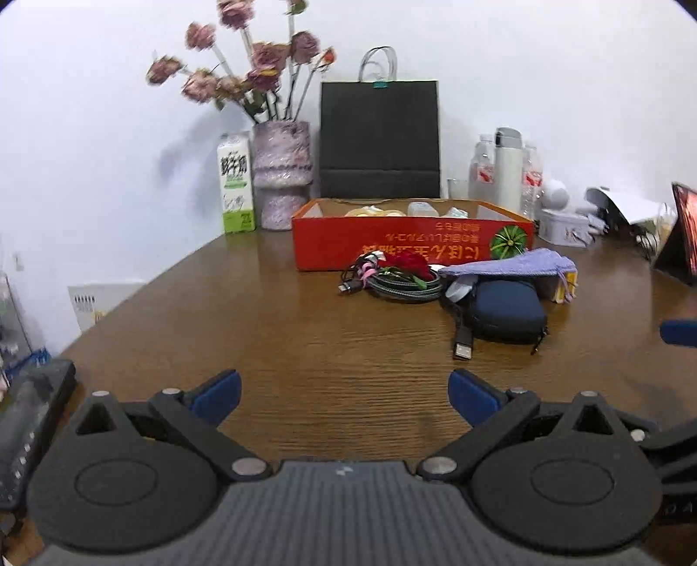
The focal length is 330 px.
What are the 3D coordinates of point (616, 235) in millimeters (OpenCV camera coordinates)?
(748, -156, 665)

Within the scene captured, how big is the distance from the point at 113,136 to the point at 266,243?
2.165ft

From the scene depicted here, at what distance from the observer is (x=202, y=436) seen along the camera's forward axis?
0.224 feet

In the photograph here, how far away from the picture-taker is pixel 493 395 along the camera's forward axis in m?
0.098

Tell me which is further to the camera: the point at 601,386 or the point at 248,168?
the point at 248,168

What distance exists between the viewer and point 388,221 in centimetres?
38.4

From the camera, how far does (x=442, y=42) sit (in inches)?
23.34

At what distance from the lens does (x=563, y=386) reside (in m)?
0.185

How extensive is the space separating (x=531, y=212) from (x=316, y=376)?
2.417 feet

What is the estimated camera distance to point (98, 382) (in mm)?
198

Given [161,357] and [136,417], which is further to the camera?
[161,357]

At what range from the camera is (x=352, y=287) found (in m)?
0.347

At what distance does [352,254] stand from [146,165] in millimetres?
718

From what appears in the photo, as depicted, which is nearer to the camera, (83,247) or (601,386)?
(601,386)

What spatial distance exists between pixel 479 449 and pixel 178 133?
912 mm

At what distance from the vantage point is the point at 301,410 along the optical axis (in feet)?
0.611

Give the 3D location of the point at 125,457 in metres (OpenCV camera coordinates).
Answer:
(-0.048, 0.036, 0.051)
